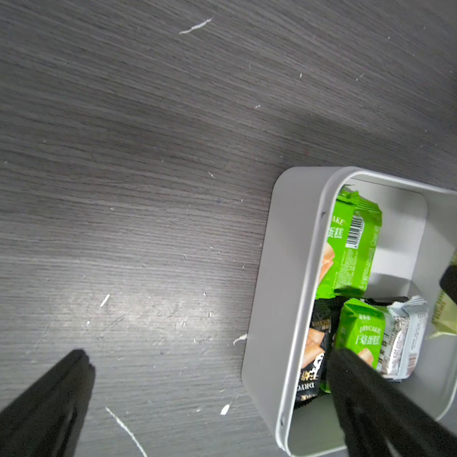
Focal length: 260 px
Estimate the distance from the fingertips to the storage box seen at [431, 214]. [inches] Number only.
11.1
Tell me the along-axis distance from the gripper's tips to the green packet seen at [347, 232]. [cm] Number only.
9.9
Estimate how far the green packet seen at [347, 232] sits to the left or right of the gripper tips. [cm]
right: 10.5
